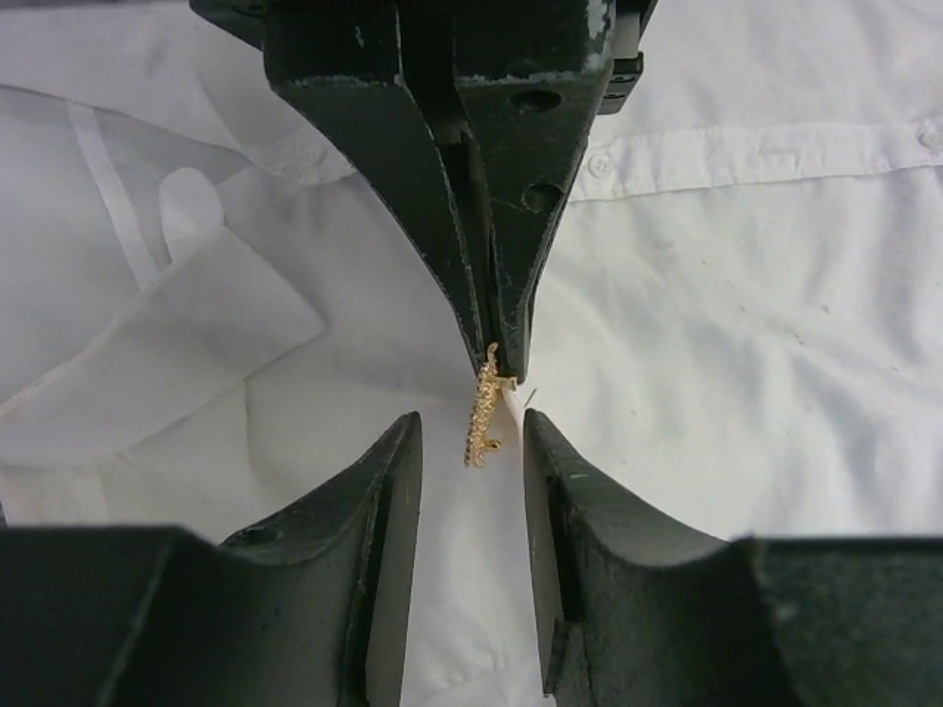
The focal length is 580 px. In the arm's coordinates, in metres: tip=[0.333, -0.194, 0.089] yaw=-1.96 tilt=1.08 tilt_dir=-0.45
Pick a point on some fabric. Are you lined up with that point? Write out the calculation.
Fabric: pixel (738, 346)
Going straight down, the gripper lands at: (462, 435)
Gap right in the image ≈ 0.124 m
Gap up in the image ≈ 0.042 m
Image right, in the arm's axes = (cos(yaw), sin(yaw)) = (cos(-1.96), sin(-1.96)) = (-0.379, -0.925)
Image up, in the arm's axes = (-sin(yaw), cos(yaw)) = (0.925, -0.379)
Move = gap right × image right + gap up × image up = 0.124 × (-0.379, -0.925) + 0.042 × (0.925, -0.379) = (-0.008, -0.131) m
Target = tip + move = (0.333, -0.194) + (-0.008, -0.131) = (0.325, -0.325) m
Length of the move = √((-0.008)² + (-0.131)²) = 0.131 m
Lined up (within 0.02 m)? 0.131 ≥ 0.02, so no
